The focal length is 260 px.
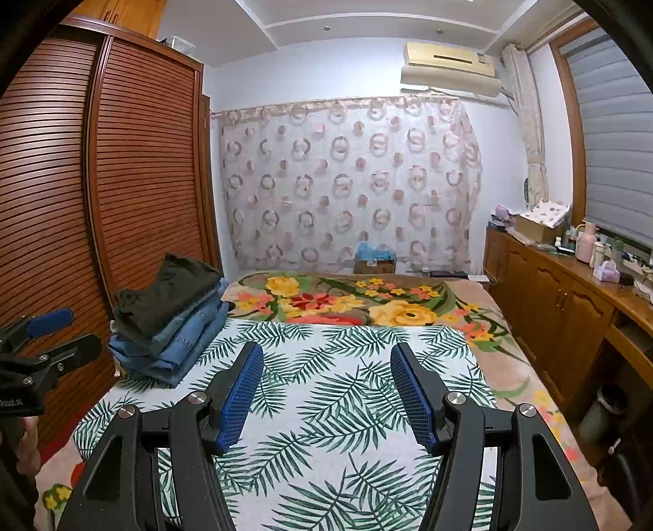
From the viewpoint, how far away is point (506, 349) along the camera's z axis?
76.6cm

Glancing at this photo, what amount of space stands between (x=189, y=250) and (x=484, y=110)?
246.9cm

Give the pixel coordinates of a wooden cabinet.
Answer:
(572, 314)

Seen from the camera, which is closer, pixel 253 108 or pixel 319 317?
pixel 319 317

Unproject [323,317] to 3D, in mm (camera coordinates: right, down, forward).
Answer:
(-11, 227, 1123)

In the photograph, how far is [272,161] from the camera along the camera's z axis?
6.836 feet

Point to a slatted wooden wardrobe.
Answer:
(77, 197)

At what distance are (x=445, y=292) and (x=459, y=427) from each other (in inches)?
54.30

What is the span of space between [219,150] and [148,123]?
1.38 m

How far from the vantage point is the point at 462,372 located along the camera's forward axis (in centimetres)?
38.0

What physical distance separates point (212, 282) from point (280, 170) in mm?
1818

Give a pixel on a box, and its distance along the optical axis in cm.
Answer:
[373, 265], 197.0 cm

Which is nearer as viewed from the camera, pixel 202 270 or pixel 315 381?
pixel 315 381

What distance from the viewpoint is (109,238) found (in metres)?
0.71

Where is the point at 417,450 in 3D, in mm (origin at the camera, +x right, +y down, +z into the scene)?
(117, 231, 252)

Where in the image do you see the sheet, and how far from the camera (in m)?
(337, 415), 0.325 m

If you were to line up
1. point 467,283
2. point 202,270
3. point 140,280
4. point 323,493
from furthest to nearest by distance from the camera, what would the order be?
point 467,283 → point 140,280 → point 202,270 → point 323,493

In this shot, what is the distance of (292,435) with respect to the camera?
289 millimetres

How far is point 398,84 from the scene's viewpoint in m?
1.72

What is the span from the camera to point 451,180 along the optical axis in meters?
1.87

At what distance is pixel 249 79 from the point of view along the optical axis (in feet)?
6.17

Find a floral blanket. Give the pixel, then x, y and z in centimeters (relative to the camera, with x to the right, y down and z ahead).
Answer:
[350,302], at (11.7, 17.8, 126.2)
